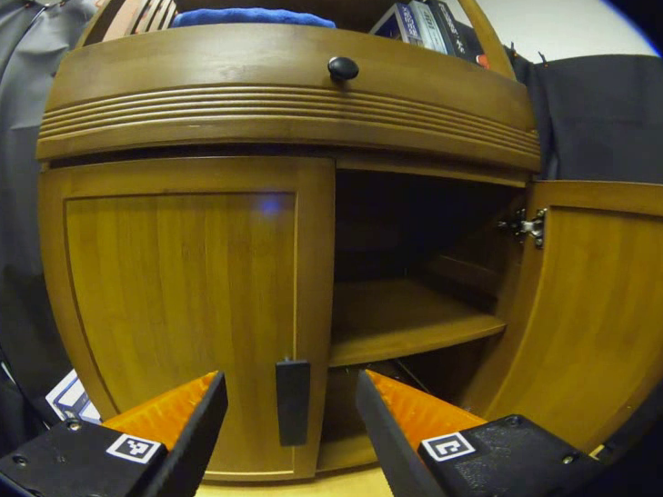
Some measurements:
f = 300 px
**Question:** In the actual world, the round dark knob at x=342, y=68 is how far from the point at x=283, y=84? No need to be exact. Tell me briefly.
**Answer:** Around 5 centimetres.

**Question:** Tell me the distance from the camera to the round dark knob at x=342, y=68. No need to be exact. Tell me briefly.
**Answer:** That's 19 centimetres.

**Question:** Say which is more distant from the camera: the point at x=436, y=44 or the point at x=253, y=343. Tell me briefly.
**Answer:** The point at x=436, y=44 is further.

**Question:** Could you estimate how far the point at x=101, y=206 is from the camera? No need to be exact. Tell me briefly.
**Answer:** It's about 18 centimetres away.

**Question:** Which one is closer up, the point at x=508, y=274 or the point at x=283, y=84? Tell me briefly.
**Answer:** Looks like the point at x=283, y=84.

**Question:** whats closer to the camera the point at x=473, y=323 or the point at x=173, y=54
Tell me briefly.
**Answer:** Should be the point at x=173, y=54.

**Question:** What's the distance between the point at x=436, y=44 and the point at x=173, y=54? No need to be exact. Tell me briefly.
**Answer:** Just about 40 centimetres.

